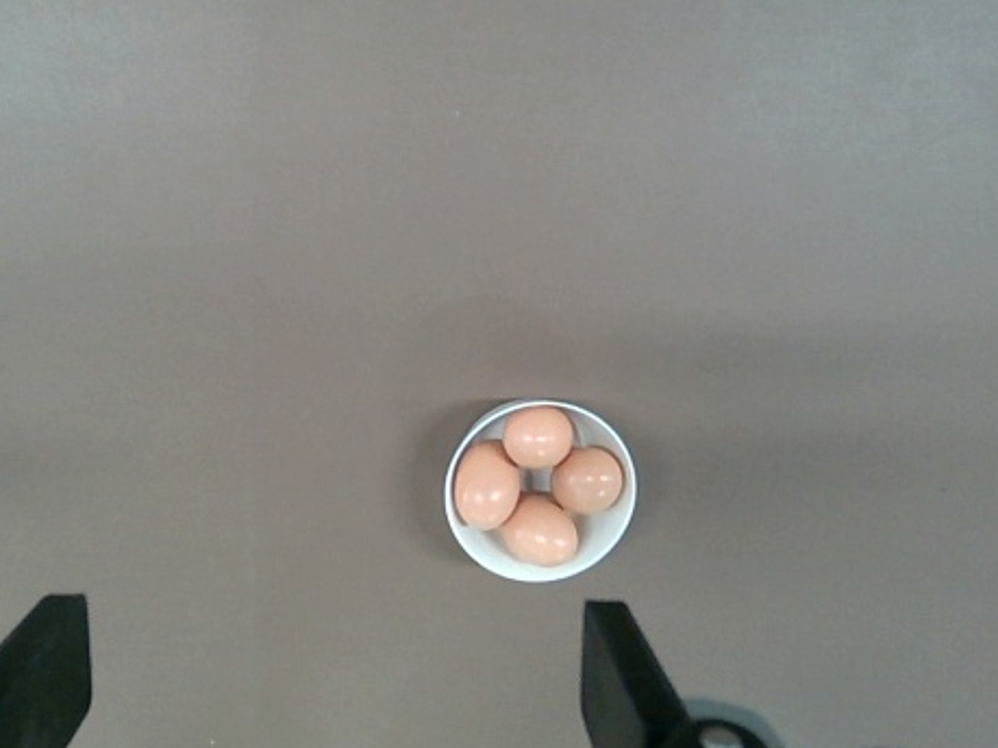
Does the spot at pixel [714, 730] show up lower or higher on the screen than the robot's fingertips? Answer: lower
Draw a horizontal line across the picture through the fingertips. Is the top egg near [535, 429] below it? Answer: no
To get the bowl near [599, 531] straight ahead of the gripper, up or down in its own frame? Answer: down
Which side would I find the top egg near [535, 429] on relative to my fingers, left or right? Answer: right
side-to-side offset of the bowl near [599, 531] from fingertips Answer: right by 14.3cm
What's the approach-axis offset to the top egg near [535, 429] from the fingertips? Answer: 33.7cm
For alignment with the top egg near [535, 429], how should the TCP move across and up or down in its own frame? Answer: right by 9.6cm and down by 5.0cm
